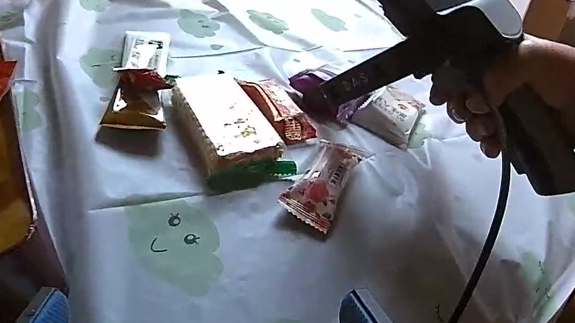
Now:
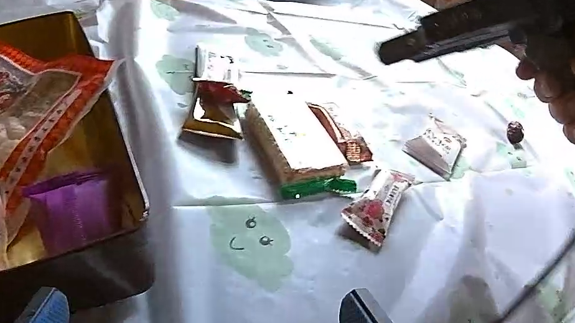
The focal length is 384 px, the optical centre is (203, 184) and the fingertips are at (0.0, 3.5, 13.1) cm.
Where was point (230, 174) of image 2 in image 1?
[153, 168]
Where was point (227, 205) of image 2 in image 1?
[148, 202]
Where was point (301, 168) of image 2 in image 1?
[229, 154]
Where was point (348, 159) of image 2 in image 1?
[286, 138]
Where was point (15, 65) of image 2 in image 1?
out of view
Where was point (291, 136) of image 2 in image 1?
[218, 120]
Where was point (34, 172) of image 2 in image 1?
out of view
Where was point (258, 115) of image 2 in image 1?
[183, 100]
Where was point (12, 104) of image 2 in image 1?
out of view
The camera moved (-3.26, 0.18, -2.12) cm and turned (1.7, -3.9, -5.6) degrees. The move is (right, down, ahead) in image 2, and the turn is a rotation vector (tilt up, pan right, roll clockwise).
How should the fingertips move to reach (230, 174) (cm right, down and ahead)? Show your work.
Match in image 1: (153, 168)
Lens distortion: small
Corrected for the turn = (153, 168) rotated by (-1.7, 3.9, 5.6) degrees = (181, 176)
Shift in x = 181 - 230 = -49 px
Pixels from centre = 181 - 203 = -22 px
Depth = (focal length * move right - pixels from centre * move ahead) / shift = (384 * (-3.26) - (-22) * (-2.12)) / (-49) = (-1251.84 - 46.64) / (-49) = -1298.48 / (-49) = 26.5 cm
Right of the camera = (x - centre x) * depth / focal length = (230 - 203) * 26.5 / 384 = 1.9 cm
Down from the camera = (y - centre y) * depth / focal length = (174 - 184) * 26.5 / 384 = -0.7 cm
From the fingertips = (right, down, depth) - fingertips = (1.9, -0.7, 26.5) - (0.0, 3.5, 13.1) = (1.9, -4.2, 13.4) cm
Would the fingertips close on that exact spot? no
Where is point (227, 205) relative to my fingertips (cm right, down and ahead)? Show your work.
Match in image 1: (148, 202)
Lens distortion: small
Corrected for the turn = (148, 202) rotated by (-1.7, 3.9, 5.6) degrees = (172, 209)
Shift in x = 172 - 227 = -55 px
Pixels from centre = 172 - 203 = -31 px
Depth = (focal length * move right - pixels from centre * move ahead) / shift = (384 * (-3.26) - (-31) * (-2.12)) / (-55) = (-1251.84 - 65.72) / (-55) = -1317.56 / (-55) = 24.0 cm
Right of the camera = (x - centre x) * depth / focal length = (227 - 203) * 24.0 / 384 = 1.5 cm
Down from the camera = (y - centre y) * depth / focal length = (205 - 184) * 24.0 / 384 = 1.3 cm
From the fingertips = (right, down, depth) - fingertips = (1.5, 1.3, 24.0) - (0.0, 3.5, 13.1) = (1.5, -2.2, 10.9) cm
Would the fingertips close on that exact spot? no
